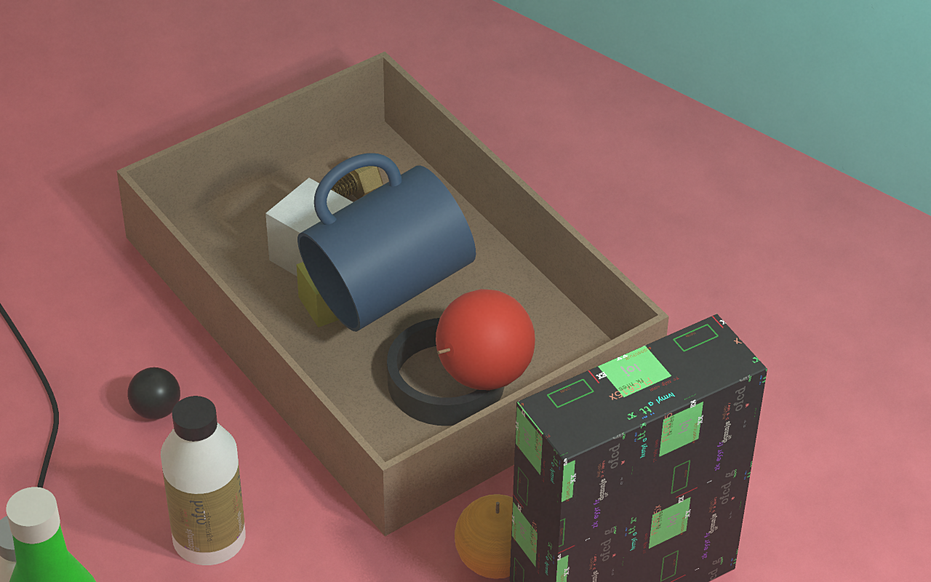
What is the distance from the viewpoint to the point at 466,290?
1758 millimetres

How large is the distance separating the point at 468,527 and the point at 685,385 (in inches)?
8.61

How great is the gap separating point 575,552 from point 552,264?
36.8 centimetres

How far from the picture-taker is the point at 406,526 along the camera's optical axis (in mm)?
1594

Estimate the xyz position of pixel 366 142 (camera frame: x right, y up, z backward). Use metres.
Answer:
(-0.086, 0.128, -1.881)

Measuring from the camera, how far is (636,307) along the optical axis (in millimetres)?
1665

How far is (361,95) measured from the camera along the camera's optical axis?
1.862 metres

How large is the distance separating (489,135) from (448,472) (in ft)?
1.337

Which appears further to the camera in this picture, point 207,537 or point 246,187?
point 246,187

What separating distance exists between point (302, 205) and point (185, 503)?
1.055 ft

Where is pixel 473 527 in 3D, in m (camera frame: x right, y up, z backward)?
(0.006, -0.166, -1.531)

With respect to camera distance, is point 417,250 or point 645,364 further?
point 417,250

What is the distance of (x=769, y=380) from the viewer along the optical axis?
5.567 ft

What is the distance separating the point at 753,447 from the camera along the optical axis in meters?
1.471

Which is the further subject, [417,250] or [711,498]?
[417,250]

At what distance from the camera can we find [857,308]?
68.97 inches

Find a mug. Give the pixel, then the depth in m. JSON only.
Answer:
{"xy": [384, 241], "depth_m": 1.632}

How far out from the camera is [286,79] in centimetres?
194.2

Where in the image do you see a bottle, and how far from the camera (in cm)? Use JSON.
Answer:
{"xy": [202, 484], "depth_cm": 150.3}
